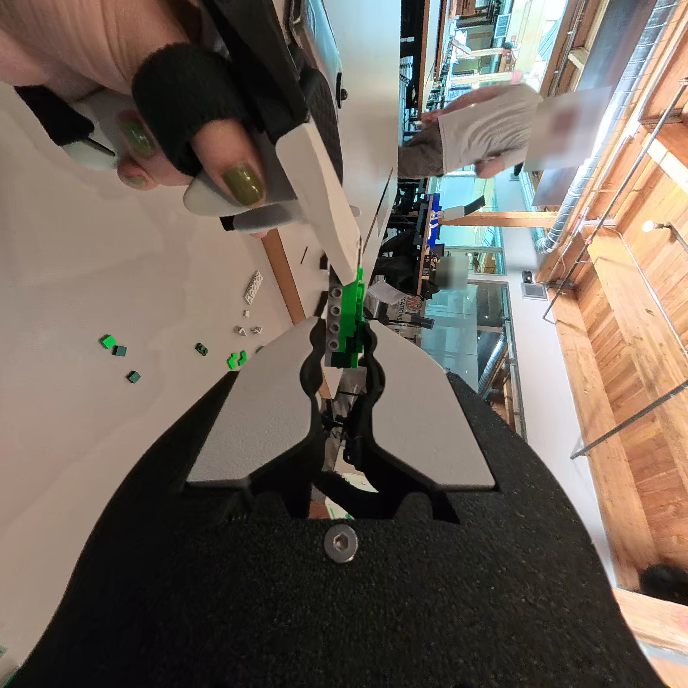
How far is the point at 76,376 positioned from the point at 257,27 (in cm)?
23.9

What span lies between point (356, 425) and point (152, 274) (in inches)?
77.03

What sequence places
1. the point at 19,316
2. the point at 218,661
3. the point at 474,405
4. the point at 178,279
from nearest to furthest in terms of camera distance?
the point at 218,661 → the point at 474,405 → the point at 19,316 → the point at 178,279

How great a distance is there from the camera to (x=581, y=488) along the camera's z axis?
3.38 metres

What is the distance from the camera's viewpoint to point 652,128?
332.0 cm

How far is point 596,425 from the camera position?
3.71 metres

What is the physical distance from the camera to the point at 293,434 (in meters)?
0.07

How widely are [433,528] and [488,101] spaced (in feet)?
7.54

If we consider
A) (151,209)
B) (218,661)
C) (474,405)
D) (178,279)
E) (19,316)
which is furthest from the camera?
(178,279)

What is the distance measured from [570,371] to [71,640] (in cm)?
536.3

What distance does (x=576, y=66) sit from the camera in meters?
4.66

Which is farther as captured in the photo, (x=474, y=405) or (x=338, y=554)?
(x=474, y=405)

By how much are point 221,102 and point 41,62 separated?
0.07 meters

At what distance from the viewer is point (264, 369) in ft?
0.31

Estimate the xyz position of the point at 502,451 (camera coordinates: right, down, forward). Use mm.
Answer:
(38, 26, 69)

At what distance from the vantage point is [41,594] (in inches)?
8.00

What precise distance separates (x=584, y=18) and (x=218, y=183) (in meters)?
7.47

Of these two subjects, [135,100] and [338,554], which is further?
[135,100]

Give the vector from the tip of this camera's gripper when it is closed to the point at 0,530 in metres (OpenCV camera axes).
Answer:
(-0.212, 0.125, 0.035)

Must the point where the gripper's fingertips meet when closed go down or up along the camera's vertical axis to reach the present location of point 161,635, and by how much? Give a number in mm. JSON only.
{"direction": "down", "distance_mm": 50}

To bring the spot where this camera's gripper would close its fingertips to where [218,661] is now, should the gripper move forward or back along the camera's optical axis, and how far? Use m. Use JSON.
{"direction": "back", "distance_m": 0.106}

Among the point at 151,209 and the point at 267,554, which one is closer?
the point at 267,554

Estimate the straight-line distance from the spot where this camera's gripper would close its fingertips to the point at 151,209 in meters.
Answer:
0.22

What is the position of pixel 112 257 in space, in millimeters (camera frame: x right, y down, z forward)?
(-177, -66, 221)

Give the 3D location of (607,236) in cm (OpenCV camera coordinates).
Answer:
(373.4, -152.0, 408.9)

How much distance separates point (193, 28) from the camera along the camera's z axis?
99mm

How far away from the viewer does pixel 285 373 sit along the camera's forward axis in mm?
93
